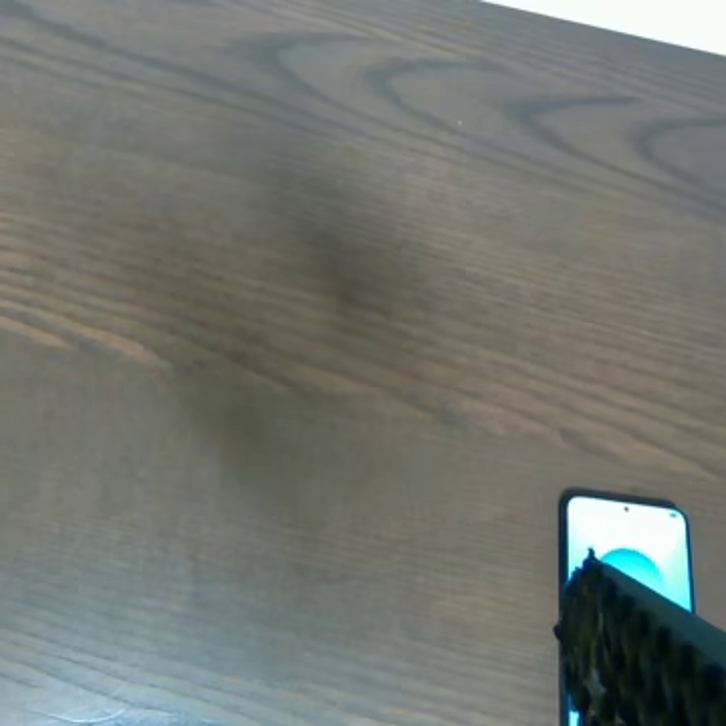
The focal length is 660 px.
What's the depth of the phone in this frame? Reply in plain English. Close to 38.0cm.
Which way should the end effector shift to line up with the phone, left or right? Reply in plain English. Easy: right.
